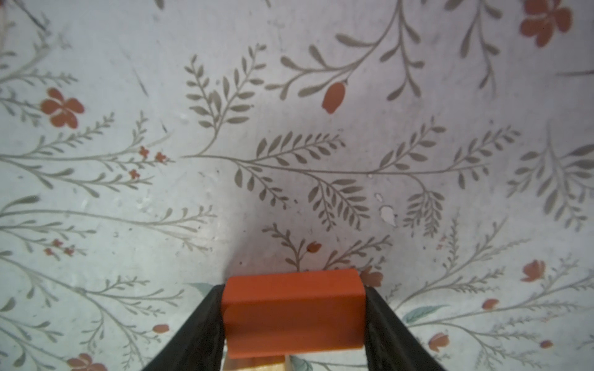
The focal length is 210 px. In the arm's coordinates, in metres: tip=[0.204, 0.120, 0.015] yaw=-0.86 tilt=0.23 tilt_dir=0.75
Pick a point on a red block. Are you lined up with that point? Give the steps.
Red block: pixel (292, 311)
Where the gripper would land: (292, 298)
Offset right in the image ≈ -0.001 m
Offset up in the image ≈ 0.002 m
Image right, in the arm's axes = (cos(yaw), sin(yaw)) = (cos(-0.86), sin(-0.86)) = (0.652, -0.758)
Image up, in the arm's axes = (-sin(yaw), cos(yaw)) = (0.758, 0.652)
Move = offset right × image right + offset up × image up = -0.001 × (0.652, -0.758) + 0.002 × (0.758, 0.652) = (0.001, 0.002) m
Target = tip + move = (0.204, 0.120) + (0.001, 0.002) = (0.205, 0.122) m
Distance to move = √(0.001² + 0.002²) = 0.002 m
Lined up (within 0.02 m)? 0.002 < 0.02, so yes
